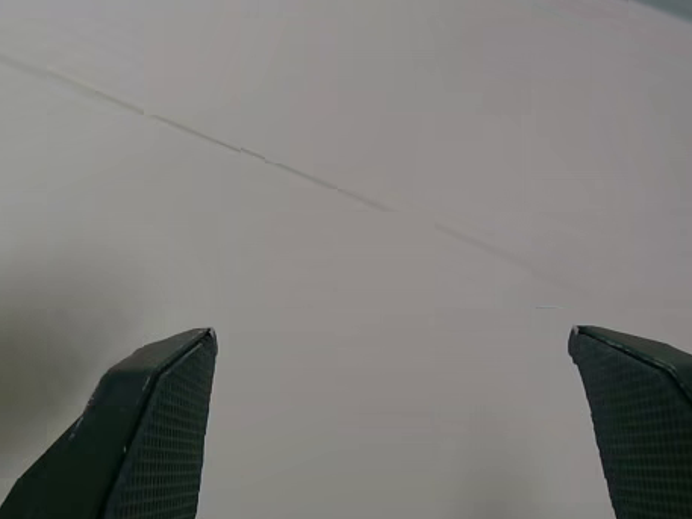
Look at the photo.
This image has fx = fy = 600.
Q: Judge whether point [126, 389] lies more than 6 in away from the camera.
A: No
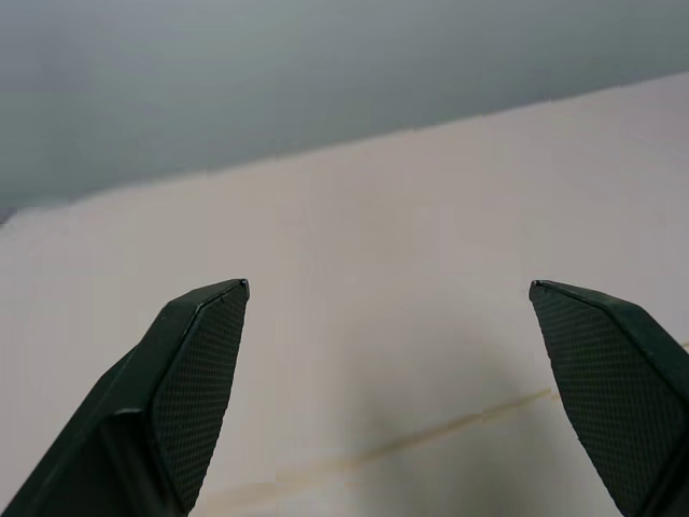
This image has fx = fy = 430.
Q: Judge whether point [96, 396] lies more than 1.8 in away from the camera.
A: Yes
